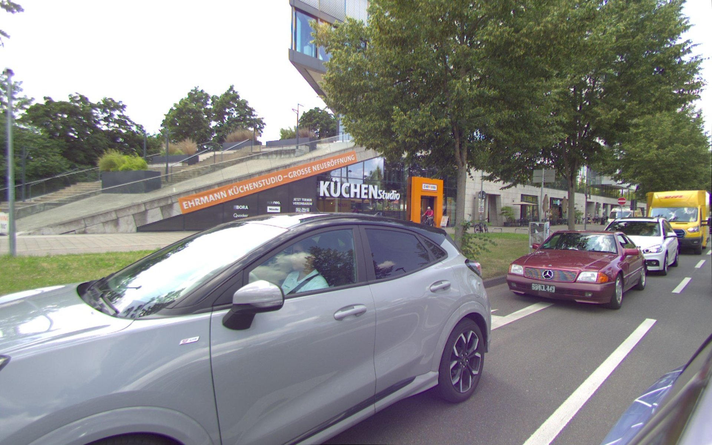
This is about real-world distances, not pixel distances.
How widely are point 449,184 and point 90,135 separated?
43.7m

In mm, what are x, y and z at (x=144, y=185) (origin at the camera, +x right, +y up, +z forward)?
(-11108, 1675, 19761)

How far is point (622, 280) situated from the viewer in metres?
6.43

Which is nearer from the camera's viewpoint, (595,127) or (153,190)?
(595,127)

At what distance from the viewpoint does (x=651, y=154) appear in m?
28.0

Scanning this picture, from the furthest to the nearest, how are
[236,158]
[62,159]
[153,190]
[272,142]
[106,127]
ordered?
1. [106,127]
2. [62,159]
3. [272,142]
4. [236,158]
5. [153,190]

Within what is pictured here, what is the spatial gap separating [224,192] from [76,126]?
88.7 feet

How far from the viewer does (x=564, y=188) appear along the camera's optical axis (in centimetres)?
5413

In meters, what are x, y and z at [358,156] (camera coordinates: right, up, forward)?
(0.53, 4.14, 25.75)

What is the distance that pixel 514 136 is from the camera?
11.3 m

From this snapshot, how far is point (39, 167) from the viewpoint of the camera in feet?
109

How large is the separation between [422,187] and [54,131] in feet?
120

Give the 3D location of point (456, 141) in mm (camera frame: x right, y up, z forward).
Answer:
(2768, 1942, 9679)

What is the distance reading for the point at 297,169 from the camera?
74.3 ft

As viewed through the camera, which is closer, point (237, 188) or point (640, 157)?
point (237, 188)

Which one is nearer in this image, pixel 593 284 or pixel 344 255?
pixel 344 255

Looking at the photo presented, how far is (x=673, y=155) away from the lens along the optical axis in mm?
27055

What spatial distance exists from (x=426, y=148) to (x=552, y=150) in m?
10.6

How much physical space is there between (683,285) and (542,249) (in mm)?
3846

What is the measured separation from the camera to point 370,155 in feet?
86.3

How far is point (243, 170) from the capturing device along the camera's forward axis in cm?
2227

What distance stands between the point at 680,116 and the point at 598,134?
21073 millimetres

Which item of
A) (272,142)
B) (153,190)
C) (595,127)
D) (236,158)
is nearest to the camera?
(595,127)
